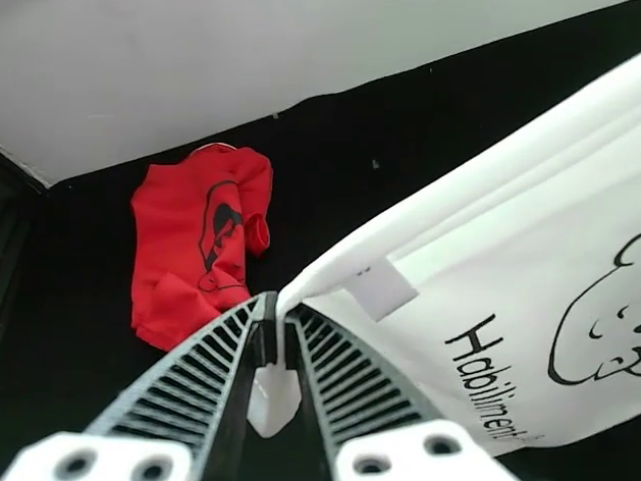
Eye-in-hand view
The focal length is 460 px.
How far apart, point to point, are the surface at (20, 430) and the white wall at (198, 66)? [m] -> 0.428
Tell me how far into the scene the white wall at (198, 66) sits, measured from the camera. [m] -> 0.530
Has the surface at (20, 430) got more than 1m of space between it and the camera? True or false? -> false
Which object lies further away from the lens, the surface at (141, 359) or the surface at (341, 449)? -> surface at (141, 359)
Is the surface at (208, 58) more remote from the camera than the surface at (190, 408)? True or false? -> true
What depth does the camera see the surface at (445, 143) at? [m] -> 0.493
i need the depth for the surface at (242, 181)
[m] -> 0.534
